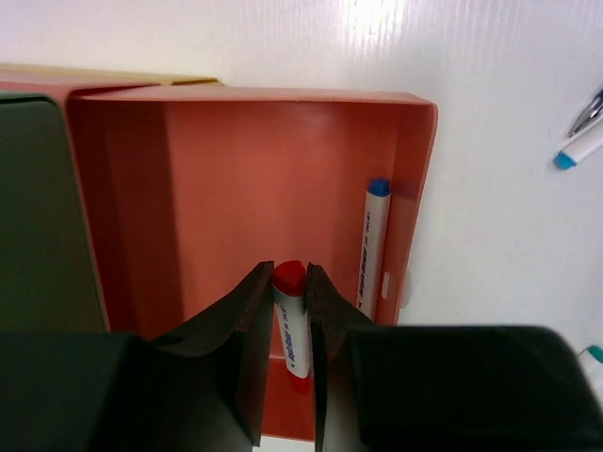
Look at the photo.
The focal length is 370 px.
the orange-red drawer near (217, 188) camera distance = 211mm
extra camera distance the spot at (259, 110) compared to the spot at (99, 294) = 30mm
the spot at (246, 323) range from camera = 85mm
